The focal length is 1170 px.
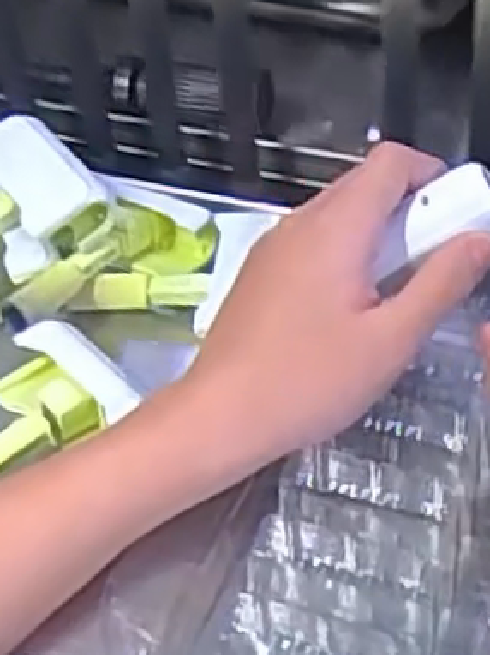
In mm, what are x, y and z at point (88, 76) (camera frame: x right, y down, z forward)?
(-73, -117, 553)

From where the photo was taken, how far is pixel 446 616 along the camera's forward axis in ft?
1.341

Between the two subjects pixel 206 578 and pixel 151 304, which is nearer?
pixel 206 578

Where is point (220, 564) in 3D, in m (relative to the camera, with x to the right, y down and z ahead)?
(-0.009, 0.087, 0.429)

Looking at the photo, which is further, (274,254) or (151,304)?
(151,304)

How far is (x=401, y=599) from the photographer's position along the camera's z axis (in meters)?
0.409

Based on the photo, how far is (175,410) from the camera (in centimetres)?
40.6

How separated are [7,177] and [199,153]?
0.359 ft

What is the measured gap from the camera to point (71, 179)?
502mm

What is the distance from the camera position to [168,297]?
1.674 ft

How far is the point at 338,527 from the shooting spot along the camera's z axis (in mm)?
404

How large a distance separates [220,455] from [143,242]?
15.8cm

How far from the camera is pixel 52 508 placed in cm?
39.9

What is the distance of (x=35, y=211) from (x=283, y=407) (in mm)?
160

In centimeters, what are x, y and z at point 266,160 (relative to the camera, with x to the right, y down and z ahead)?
(1.1, -8.3, 58.1)

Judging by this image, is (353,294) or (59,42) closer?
(353,294)

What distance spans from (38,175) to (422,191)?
17.0 cm

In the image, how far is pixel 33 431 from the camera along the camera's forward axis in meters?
0.457

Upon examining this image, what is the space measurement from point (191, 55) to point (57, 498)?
0.894ft

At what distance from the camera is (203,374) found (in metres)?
0.408

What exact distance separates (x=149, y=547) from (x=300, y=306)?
0.104 metres
